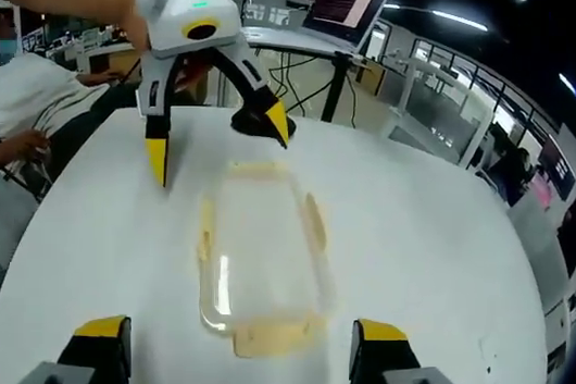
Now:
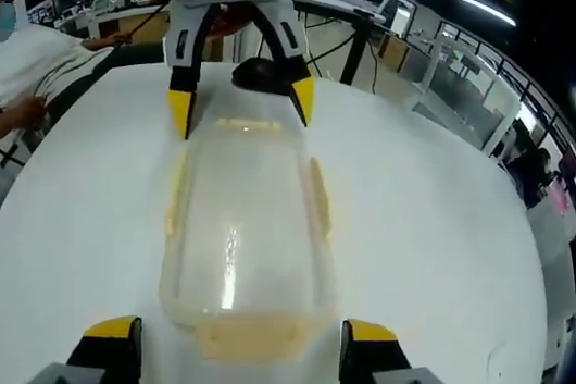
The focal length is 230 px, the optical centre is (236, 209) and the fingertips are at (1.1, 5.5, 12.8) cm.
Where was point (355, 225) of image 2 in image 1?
[346, 242]
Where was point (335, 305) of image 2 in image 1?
[337, 307]
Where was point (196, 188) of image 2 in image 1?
[218, 223]
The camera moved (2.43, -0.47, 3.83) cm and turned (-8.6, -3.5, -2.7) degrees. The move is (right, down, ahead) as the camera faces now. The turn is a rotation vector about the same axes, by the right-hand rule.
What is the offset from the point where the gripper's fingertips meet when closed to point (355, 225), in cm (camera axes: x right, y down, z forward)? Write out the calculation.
Same point in image 1: (346, 242)
Lens distortion: too large to triangulate
Depth by eye ≈ 17.0 cm
Right of the camera ≈ 9.8 cm
Down from the camera ≈ 1.4 cm
From the fingertips = (right, down, depth) - fingertips = (9.8, 1.4, 17.0) - (1.1, 5.5, 12.8) = (8.7, -4.1, 4.2) cm
Would the fingertips close on that exact spot? no
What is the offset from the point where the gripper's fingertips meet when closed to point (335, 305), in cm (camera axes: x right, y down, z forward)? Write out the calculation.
Same point in image 1: (337, 307)
Lens distortion: too large to triangulate
Depth by eye ≈ 13.4 cm
Right of the camera ≈ 6.6 cm
Down from the camera ≈ 6.4 cm
From the fingertips = (right, down, depth) - fingertips = (6.6, 6.4, 13.4) - (1.1, 5.5, 12.8) = (5.5, 0.9, 0.6) cm
Would the fingertips close on that exact spot? no
